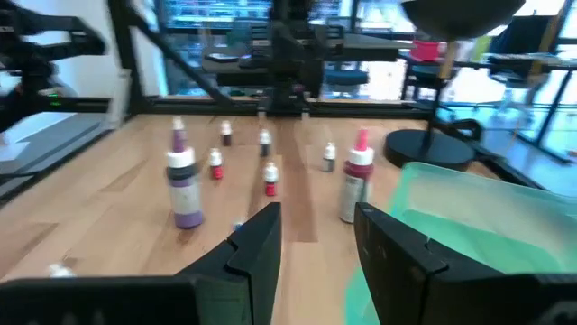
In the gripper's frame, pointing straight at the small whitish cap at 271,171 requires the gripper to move down.
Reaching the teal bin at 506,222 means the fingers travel 24 cm to the right, 13 cm down and 21 cm forward.
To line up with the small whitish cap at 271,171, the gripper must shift left.
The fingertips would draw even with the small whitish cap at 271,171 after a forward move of 28 cm.
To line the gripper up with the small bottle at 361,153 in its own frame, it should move 7 cm to the right and 5 cm down.
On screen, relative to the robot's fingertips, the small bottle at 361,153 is higher.
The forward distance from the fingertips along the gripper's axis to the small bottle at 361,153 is 21 cm.
